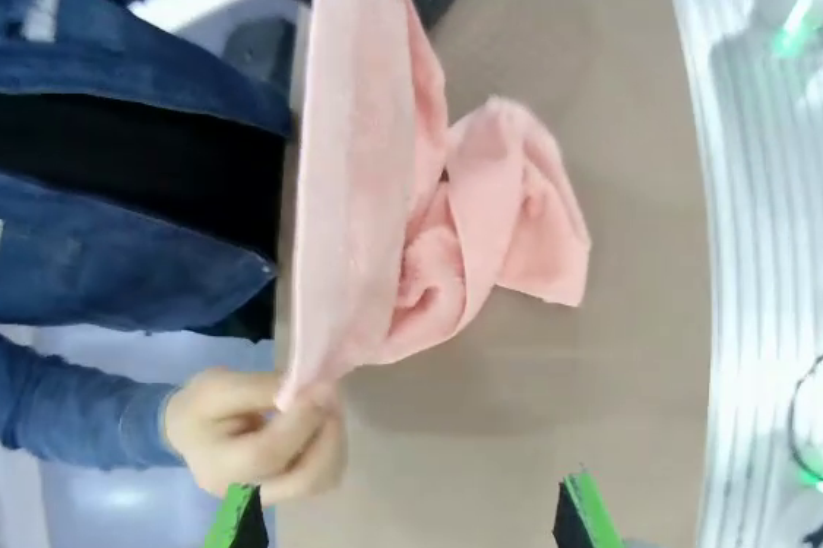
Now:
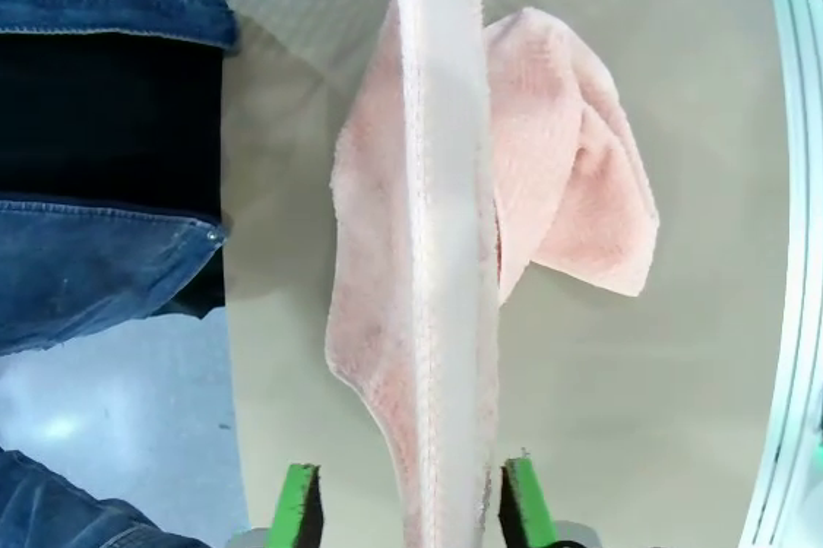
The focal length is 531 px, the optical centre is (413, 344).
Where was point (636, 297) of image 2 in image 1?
[577, 307]
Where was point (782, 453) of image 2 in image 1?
[754, 472]
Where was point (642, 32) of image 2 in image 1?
[580, 107]
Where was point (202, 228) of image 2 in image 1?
[259, 262]
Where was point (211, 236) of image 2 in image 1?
[265, 269]
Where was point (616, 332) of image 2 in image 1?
[565, 340]
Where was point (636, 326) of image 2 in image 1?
[581, 334]
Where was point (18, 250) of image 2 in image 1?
[127, 246]
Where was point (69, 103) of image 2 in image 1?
[171, 157]
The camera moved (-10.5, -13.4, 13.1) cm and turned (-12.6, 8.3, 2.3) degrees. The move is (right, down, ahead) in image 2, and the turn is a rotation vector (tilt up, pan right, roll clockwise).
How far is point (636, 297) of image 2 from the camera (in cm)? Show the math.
Match in image 1: (577, 307)
Lens distortion: too large to triangulate
Depth ≈ 46.6 cm
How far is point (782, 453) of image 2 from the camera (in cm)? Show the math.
Match in image 1: (754, 472)
Lens distortion: too large to triangulate
Depth ≈ 57.7 cm
